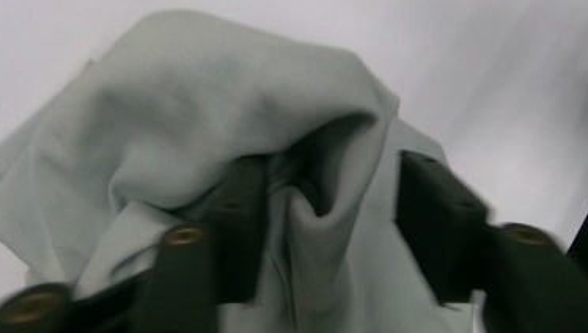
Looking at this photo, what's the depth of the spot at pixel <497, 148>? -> Looking through the camera, the spot at pixel <497, 148> is about 235 mm away.
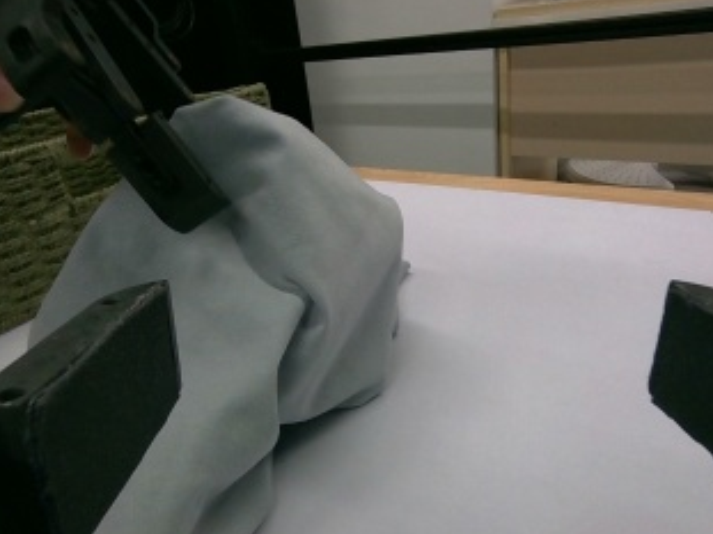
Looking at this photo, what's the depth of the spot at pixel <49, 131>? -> Looking through the camera, the spot at pixel <49, 131> is about 589 mm away.
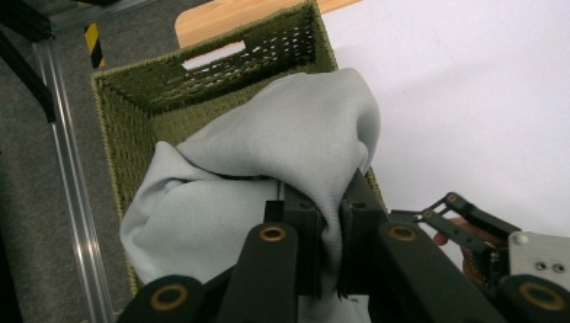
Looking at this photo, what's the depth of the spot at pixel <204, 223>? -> Looking through the camera, the spot at pixel <204, 223> is about 119 mm away.
